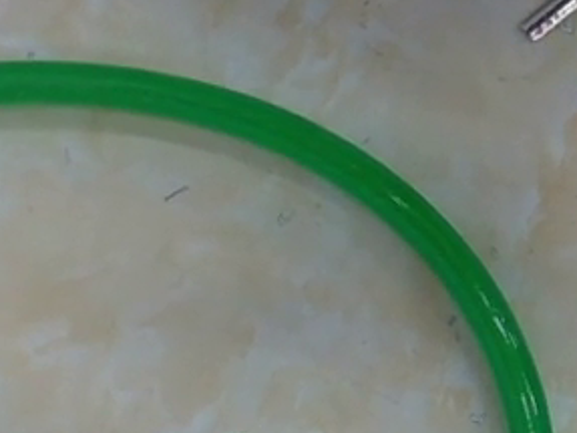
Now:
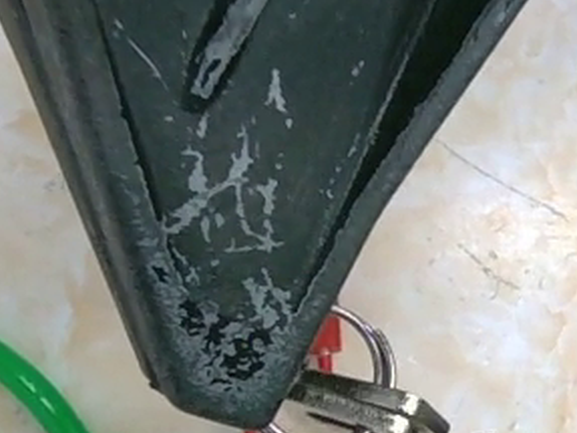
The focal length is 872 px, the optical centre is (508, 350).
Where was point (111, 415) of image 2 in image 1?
[565, 356]
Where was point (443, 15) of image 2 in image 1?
moved
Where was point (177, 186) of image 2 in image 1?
moved
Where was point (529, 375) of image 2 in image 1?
out of view
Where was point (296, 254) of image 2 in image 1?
moved
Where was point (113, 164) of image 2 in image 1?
moved
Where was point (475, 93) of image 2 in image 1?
out of view
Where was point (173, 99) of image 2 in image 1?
moved
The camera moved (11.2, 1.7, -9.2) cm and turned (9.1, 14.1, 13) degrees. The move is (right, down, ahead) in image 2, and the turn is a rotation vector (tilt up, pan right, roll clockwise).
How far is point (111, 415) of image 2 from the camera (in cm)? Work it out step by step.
Same point in image 1: (565, 356)
Lens distortion: small
With the camera's turn undone = (565, 356) rotated by (-9.1, -14.1, -13) degrees = (365, 508)
Shift in x = 365 - 111 = 254 px
Pixels from centre = 365 - 508 = -143 px
Depth = (focal length * move right - pixels from centre * move ahead) / shift = (872 * 11.2 - (-143) * (-9.2)) / 254 = (9766.4 - 1315.6) / 254 = 8450.8 / 254 = 33.3 cm
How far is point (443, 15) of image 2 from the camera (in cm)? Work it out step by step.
Same point in image 1: it moved, so can't triangulate
Estimated depth ~ 9.5 cm
